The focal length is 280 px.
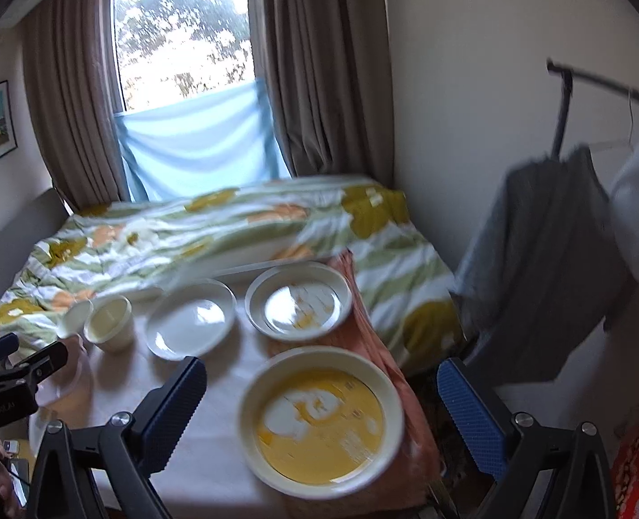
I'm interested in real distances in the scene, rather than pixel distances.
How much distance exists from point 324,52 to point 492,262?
131.2 centimetres

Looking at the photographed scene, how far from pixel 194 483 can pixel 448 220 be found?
42.81 inches

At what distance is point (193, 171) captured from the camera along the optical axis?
1509 mm

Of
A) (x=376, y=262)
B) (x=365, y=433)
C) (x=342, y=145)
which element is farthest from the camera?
(x=342, y=145)

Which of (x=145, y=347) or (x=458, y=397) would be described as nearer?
(x=458, y=397)

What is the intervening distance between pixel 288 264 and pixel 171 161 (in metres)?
1.400

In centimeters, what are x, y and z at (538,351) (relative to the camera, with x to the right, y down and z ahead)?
(33.7, 13.3, 30.6)

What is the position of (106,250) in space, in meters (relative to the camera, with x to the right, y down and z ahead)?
(-1.008, -0.066, 1.019)

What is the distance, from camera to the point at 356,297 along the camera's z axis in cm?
42.1

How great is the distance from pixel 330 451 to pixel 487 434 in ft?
0.881

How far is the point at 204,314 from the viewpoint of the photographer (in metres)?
0.467

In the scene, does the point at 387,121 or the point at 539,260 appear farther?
the point at 387,121

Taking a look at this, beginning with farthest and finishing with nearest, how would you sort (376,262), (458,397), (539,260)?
(376,262) → (539,260) → (458,397)

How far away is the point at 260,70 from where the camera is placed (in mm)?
1255

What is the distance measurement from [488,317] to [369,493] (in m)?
0.257

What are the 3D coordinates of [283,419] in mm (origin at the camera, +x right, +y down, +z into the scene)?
(-46, 199, 302)

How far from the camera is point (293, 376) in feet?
1.130

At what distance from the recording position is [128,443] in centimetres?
4.9

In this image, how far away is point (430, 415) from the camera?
68.7 centimetres

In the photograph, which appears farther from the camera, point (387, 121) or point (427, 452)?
point (387, 121)

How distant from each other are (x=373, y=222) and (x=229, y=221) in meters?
0.590

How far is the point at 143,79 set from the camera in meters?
1.139

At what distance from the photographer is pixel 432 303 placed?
65.2cm
